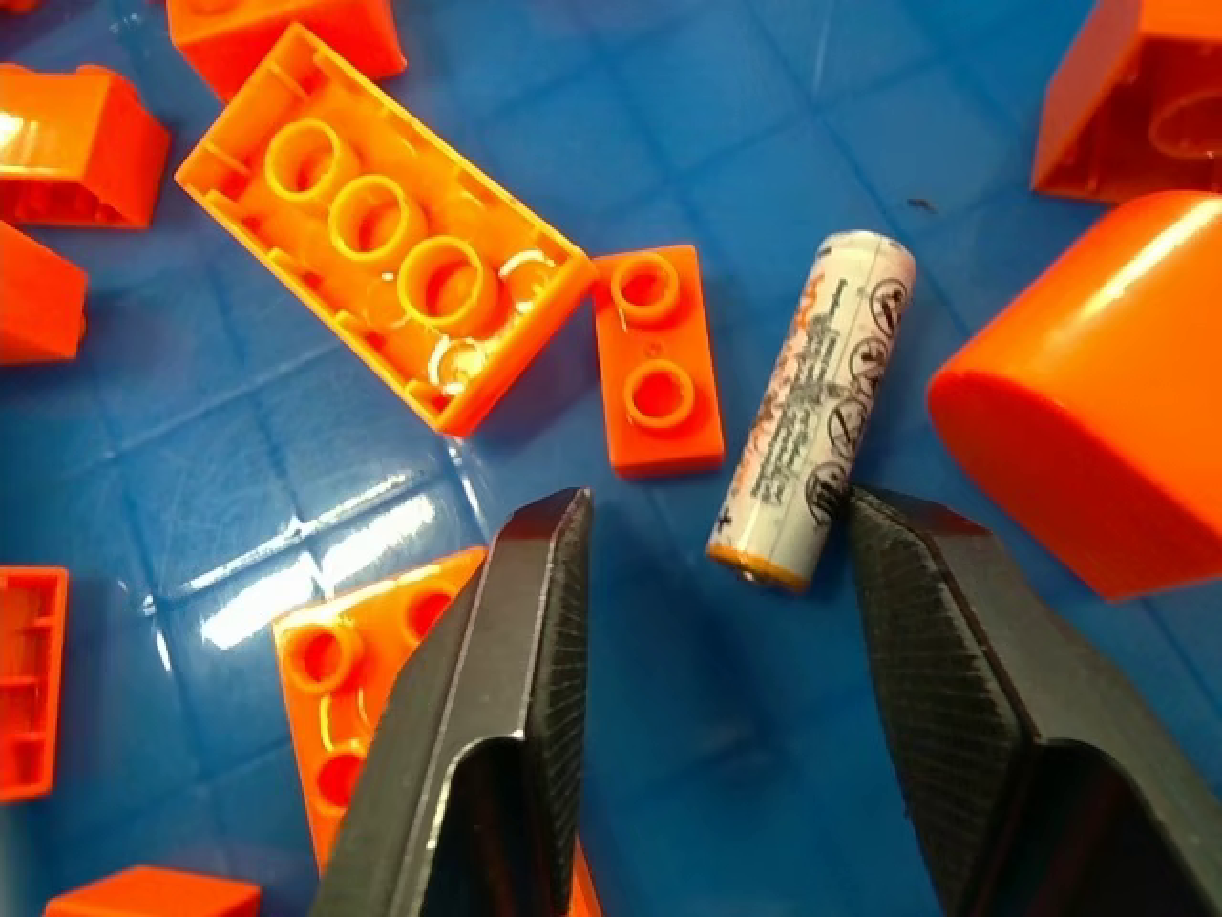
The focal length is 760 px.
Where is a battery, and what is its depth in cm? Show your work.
Location: (791, 476)
Endpoints: (753, 580), (883, 235)
Size in pixels = √((883 − 753)² + (580 − 235)²) = 369 px
Real size ≈ 5.2 cm
Depth = focal length × real size ÷ size in pixels = 760 × 5.2 ÷ 369 = 10.7 cm
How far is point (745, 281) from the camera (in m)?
0.12
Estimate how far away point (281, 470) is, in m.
0.12
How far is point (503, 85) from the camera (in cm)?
13.6
